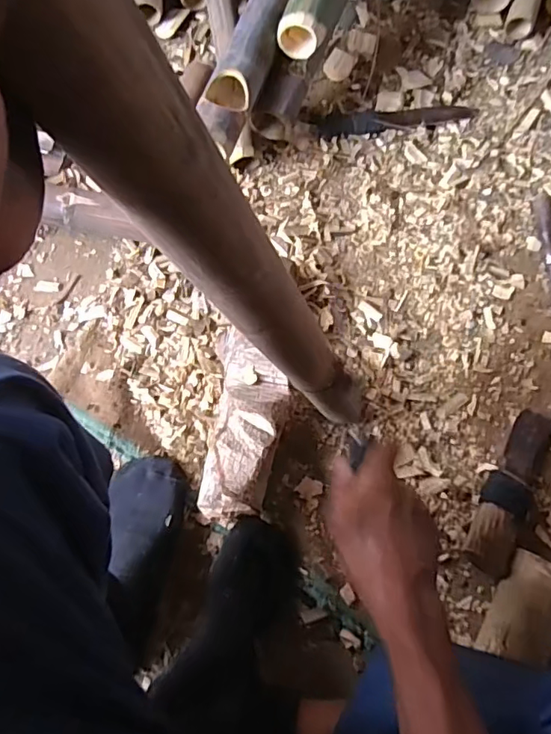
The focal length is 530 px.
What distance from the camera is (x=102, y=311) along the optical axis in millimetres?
712

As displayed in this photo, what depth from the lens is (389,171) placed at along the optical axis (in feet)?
2.613

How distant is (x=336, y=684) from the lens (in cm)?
61.6

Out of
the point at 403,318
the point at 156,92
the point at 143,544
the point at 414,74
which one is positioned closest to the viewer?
the point at 156,92

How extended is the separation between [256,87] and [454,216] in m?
0.343

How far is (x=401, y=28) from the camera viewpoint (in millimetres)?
870

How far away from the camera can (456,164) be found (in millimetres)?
807

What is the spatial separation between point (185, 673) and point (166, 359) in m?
0.351

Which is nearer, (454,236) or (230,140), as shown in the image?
(230,140)

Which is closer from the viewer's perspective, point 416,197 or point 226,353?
point 226,353

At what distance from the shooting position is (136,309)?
0.712 m

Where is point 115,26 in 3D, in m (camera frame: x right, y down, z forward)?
(-0.045, -0.095, 0.136)

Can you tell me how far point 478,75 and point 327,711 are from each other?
2.977ft

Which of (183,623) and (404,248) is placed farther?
(404,248)

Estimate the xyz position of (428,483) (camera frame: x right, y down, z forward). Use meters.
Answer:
(0.188, 0.142, 0.691)

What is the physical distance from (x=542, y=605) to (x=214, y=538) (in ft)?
1.177

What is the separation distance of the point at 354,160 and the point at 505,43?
0.357 m

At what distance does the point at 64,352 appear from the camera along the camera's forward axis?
0.694 m

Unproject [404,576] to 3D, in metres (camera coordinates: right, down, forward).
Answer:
(0.095, 0.156, 0.424)

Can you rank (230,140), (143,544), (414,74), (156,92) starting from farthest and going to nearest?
(414,74) → (230,140) → (143,544) → (156,92)

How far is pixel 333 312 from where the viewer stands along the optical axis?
2.390 ft

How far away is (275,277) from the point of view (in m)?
0.297

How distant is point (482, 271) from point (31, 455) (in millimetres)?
679
